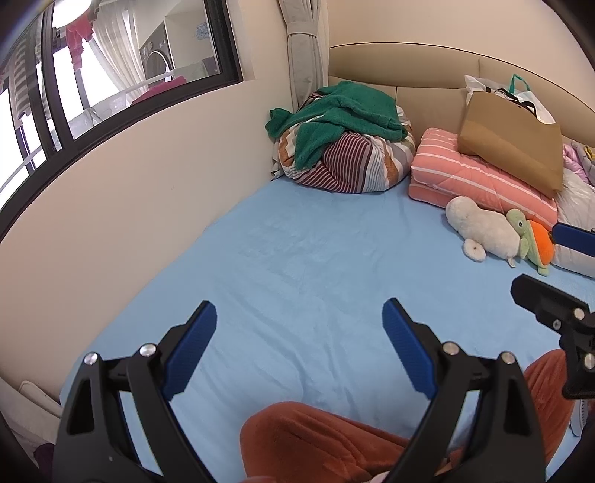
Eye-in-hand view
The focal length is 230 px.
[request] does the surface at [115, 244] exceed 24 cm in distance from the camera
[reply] yep
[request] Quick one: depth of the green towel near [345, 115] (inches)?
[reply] 30.1 in
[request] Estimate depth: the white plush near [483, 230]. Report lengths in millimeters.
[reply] 504 mm
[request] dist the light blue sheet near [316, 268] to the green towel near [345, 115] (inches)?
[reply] 23.1 in
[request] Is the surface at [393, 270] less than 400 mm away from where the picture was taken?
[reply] nope
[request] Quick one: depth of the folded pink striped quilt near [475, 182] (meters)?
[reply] 0.549 m
